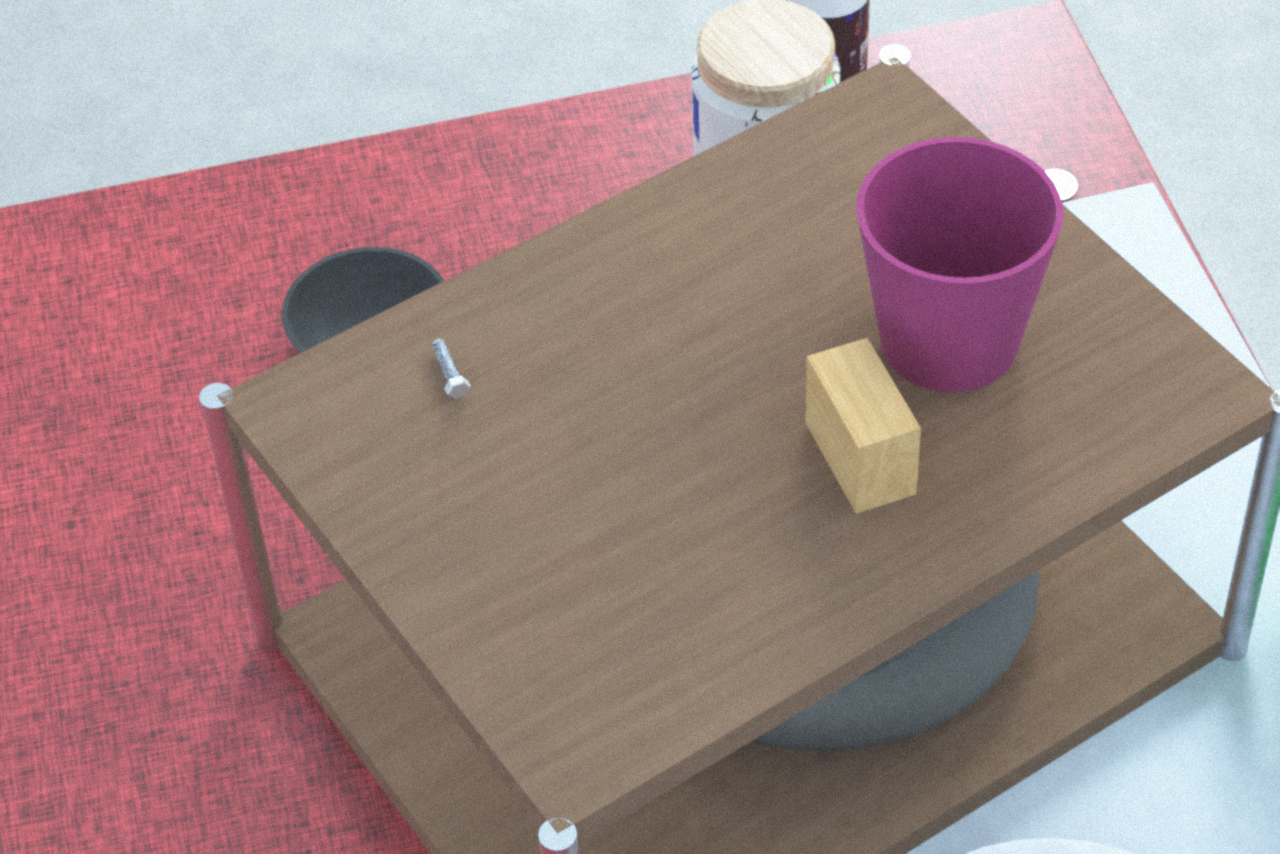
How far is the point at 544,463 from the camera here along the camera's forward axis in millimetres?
1162

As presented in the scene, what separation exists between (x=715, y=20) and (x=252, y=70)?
1.354 meters

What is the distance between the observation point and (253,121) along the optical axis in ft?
8.721

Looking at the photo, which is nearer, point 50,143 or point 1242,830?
point 1242,830

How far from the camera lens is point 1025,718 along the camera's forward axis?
1267mm

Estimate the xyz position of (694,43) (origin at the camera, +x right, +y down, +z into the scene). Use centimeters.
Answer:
(5.4, -37.9, 271.0)

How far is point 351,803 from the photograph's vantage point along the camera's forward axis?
4.161ft

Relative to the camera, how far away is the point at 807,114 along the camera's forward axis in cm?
129.6

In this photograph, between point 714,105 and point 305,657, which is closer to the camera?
point 305,657

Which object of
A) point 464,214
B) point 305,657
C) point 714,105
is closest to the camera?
point 305,657

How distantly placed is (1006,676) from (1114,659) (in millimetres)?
52

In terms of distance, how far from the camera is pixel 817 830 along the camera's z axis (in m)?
1.232

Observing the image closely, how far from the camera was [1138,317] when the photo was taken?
120.5 cm

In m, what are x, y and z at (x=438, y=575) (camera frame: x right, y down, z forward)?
(-0.083, 0.061, 1.125)

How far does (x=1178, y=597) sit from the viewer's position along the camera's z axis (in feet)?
4.295

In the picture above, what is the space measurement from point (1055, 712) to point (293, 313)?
0.456 m

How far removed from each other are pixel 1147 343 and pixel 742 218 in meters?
0.193
